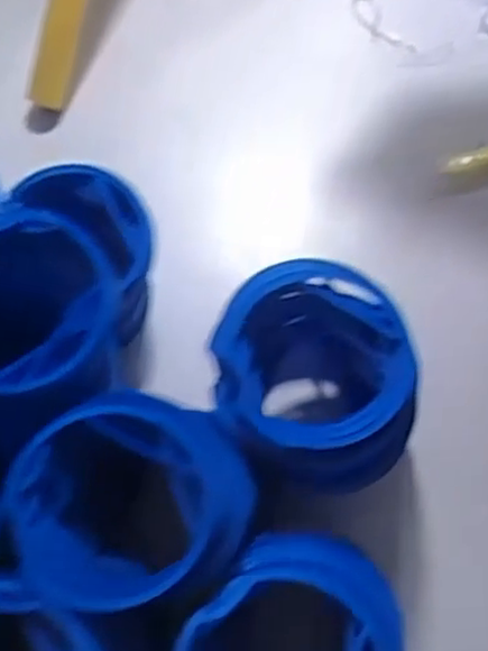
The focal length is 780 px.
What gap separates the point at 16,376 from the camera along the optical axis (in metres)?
0.36

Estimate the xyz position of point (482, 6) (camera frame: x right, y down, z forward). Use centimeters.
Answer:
(17.6, -22.9, 61.7)

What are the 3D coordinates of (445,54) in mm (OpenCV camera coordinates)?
(147, -192, 606)

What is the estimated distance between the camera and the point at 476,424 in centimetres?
48.4

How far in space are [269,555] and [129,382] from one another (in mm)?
178

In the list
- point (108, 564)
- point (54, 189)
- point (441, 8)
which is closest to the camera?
point (108, 564)

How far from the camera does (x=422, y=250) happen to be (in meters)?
0.54

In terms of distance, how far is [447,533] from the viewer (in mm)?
464

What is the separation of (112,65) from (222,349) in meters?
0.36

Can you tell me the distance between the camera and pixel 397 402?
385mm

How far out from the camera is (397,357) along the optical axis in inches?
15.57

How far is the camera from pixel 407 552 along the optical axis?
0.46m

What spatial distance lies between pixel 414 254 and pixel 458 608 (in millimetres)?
234

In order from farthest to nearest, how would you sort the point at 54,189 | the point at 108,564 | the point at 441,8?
the point at 441,8 → the point at 54,189 → the point at 108,564

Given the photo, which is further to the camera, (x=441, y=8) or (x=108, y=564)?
(x=441, y=8)

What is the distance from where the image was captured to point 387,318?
0.40 meters

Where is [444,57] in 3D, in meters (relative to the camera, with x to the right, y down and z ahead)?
(0.146, -0.190, 0.605)

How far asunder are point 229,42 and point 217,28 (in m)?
0.02

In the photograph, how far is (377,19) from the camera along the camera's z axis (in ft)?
2.02

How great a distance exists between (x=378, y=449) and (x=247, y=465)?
0.226 feet

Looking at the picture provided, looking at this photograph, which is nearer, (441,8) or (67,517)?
(67,517)

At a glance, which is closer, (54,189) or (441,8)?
(54,189)

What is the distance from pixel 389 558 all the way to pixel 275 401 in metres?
0.12
